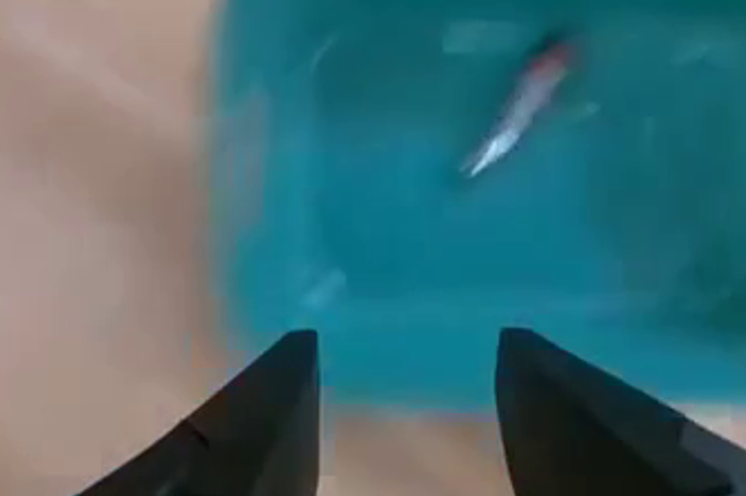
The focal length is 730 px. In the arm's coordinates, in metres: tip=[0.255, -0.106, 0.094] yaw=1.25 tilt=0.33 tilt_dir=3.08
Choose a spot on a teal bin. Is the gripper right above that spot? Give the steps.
Teal bin: pixel (657, 241)
Spot straight below the gripper: (418, 285)
Gap right in the image ~ 0.067 m
Gap up in the image ~ 0.013 m
Image right, in the arm's axes = (cos(yaw), sin(yaw)) = (cos(1.25), sin(1.25)) = (0.315, 0.949)
Image up, in the arm's axes = (-sin(yaw), cos(yaw)) = (-0.949, 0.315)
Move = gap right * image right + gap up * image up = 0.067 * (0.315, 0.949) + 0.013 * (-0.949, 0.315) = (0.009, 0.068) m
Target = tip + move = (0.255, -0.106) + (0.009, 0.068) = (0.264, -0.038) m
Distance to move = sqrt(0.009**2 + 0.068**2) = 0.069 m
Lined up (within 0.02 m)? 0.069 >= 0.02, so no
